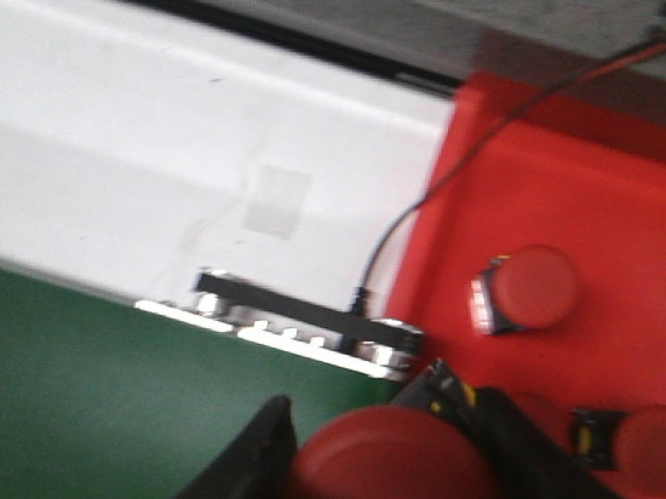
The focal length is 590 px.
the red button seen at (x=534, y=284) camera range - 26.4 cm
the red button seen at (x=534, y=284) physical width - 3.8 cm
